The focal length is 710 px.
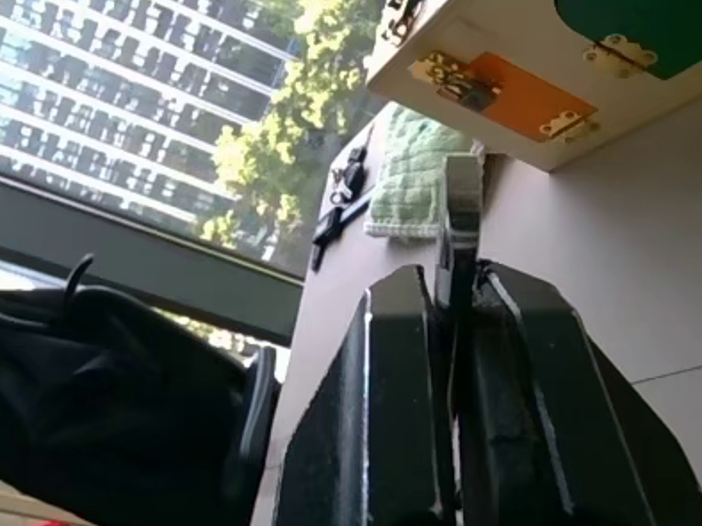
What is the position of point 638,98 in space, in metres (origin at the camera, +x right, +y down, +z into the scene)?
(0.131, -0.074, 0.317)

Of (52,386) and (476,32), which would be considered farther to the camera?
(52,386)

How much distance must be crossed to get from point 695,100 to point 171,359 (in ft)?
2.675

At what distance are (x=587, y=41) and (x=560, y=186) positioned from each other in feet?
0.435

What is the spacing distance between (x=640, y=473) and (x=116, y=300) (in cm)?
98.2

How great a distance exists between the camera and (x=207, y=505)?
940 mm

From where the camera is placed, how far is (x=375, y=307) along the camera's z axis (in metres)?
0.081

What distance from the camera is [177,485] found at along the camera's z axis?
93.7 centimetres

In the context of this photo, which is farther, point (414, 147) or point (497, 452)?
point (414, 147)

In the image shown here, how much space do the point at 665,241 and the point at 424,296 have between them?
0.898ft

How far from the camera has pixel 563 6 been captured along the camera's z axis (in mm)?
274

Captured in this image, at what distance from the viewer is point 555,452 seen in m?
0.062

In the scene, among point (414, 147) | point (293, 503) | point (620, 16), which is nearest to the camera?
point (293, 503)

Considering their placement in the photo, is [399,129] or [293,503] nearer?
[293,503]

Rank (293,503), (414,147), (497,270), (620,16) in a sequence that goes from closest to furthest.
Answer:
1. (293,503)
2. (497,270)
3. (620,16)
4. (414,147)

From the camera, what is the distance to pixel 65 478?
36.43 inches

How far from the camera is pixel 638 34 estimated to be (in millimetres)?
278

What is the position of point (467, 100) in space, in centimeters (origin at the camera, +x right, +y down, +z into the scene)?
(5.9, -8.1, 35.3)

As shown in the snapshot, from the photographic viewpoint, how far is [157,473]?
3.076 ft

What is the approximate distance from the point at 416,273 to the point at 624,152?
1.026 ft

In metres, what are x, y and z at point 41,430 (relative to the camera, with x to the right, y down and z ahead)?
(-0.384, 0.209, 0.905)

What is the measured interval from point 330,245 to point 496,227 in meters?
0.340

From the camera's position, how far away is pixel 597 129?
0.347m
